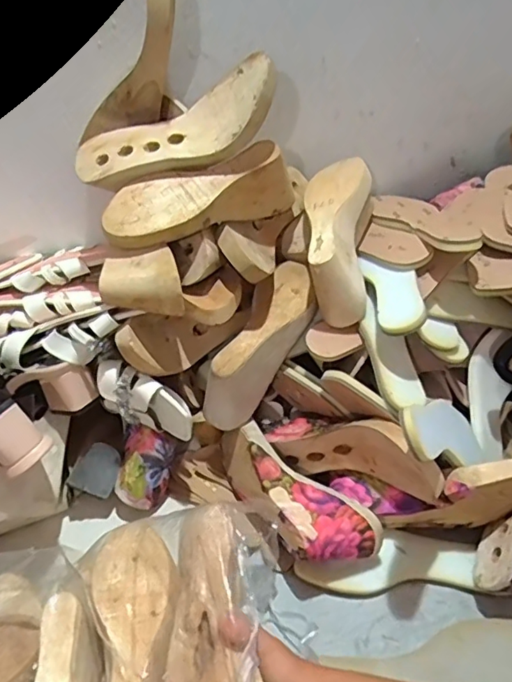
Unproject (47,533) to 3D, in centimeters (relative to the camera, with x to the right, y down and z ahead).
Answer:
(-25.9, 24.0, 66.7)

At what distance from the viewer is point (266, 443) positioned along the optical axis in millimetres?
630

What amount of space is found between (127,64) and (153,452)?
17.78 inches

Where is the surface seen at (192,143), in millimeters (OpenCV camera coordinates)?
(-69, -217, 588)

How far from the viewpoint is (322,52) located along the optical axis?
26.27 inches

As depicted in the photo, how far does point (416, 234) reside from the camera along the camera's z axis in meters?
0.65

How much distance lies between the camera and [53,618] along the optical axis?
0.47m

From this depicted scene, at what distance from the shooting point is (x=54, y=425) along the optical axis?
0.64 m

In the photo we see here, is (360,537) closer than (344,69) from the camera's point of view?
Yes

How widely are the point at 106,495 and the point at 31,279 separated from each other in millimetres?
282

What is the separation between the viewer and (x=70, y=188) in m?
0.70

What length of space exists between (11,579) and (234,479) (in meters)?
0.26

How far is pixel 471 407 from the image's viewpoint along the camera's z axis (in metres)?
0.66

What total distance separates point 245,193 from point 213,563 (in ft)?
1.26

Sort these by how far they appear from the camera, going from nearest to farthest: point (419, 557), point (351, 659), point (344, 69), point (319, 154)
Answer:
point (351, 659)
point (419, 557)
point (344, 69)
point (319, 154)

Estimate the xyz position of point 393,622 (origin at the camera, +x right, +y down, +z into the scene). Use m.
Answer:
(0.142, 0.290, 0.552)

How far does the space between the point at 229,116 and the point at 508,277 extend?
0.36 meters

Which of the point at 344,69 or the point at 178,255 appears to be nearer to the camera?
the point at 178,255

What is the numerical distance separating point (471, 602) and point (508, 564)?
0.220 feet

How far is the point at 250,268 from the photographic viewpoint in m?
0.58

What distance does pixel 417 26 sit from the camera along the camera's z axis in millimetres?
665

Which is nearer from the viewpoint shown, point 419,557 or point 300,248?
point 419,557

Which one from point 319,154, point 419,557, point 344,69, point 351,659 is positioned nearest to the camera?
point 351,659
